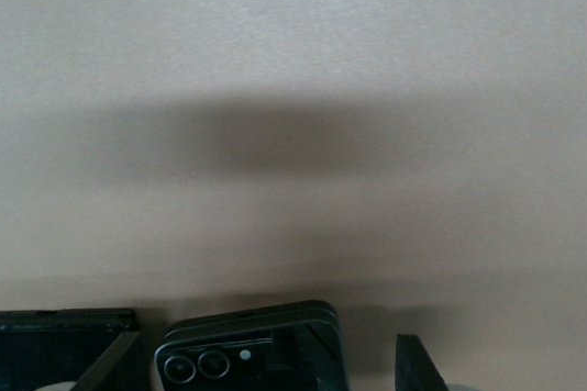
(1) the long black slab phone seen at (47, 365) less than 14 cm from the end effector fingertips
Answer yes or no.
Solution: Yes.
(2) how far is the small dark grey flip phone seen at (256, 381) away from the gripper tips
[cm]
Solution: 1.4 cm.
